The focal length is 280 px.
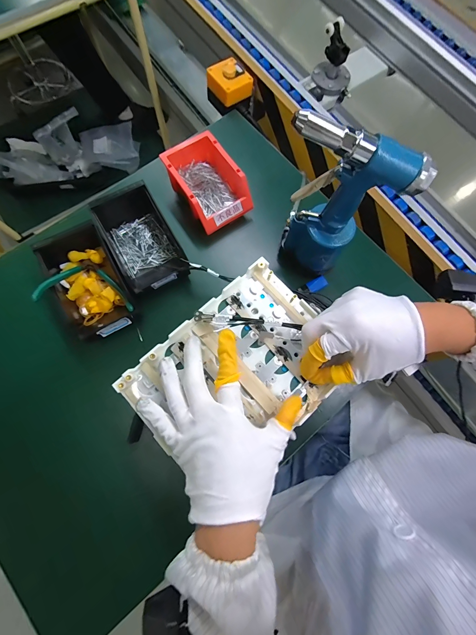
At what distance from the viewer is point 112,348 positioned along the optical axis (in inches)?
19.12

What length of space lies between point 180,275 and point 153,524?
516 millimetres

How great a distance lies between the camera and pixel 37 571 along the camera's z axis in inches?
16.83

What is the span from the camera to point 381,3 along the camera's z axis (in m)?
0.785

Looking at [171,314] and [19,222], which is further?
[19,222]

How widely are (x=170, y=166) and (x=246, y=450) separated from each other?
18.75 inches

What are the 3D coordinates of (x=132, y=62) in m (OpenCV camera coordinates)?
(-0.495, -1.194, 1.297)

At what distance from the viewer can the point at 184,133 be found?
1208 millimetres

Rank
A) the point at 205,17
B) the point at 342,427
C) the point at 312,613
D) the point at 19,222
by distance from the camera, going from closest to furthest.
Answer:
1. the point at 312,613
2. the point at 342,427
3. the point at 205,17
4. the point at 19,222

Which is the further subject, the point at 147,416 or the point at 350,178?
the point at 350,178

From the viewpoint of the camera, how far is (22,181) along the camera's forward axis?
1245 mm

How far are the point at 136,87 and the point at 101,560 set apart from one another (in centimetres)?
207.5

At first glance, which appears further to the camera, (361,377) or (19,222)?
(19,222)

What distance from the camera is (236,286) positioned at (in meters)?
0.355

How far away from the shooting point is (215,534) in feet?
0.753

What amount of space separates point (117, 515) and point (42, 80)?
2.246 metres

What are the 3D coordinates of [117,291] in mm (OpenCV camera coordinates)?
(-205, -45, 469)

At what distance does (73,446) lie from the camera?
56.0 centimetres

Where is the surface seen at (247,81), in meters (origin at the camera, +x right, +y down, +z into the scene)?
(0.020, -0.524, 0.614)

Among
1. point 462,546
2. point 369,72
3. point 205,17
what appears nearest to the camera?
point 462,546

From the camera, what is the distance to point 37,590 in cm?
41.1

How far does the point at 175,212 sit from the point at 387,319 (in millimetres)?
444

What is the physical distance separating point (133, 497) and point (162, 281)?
46.5cm
